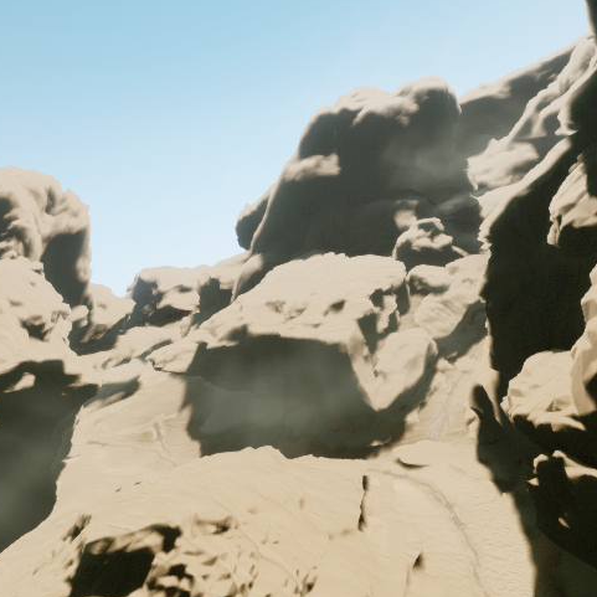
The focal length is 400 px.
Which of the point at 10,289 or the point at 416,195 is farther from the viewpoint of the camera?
the point at 416,195

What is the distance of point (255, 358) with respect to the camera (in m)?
51.3

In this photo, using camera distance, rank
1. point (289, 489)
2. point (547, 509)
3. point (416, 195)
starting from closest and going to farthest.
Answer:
point (547, 509)
point (289, 489)
point (416, 195)

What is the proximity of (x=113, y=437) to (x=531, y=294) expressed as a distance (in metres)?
70.1

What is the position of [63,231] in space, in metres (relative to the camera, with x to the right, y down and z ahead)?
(-45.25, -13.37, 79.35)

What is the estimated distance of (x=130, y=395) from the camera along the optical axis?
82520 mm

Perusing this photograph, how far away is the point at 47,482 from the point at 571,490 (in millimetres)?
50578

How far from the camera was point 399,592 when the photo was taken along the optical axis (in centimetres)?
2181

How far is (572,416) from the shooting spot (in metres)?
15.3

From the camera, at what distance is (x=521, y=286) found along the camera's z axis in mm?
25116

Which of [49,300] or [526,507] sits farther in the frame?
[49,300]

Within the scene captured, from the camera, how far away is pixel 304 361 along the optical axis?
46.0 meters

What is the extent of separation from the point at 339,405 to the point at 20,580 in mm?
26923

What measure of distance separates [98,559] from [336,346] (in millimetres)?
30337

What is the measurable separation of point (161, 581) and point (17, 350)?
4011 centimetres

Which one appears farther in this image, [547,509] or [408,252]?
[408,252]

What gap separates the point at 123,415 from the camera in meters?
77.1

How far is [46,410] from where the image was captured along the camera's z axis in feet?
149

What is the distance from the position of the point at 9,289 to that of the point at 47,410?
1806 cm

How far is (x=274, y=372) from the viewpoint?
49.1 m

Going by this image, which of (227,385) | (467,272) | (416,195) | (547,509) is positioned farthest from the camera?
(416,195)

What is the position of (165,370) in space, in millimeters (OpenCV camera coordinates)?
(-17411, 9344, 54704)

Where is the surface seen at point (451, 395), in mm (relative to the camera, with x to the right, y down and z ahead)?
(15801, 9783, 40543)
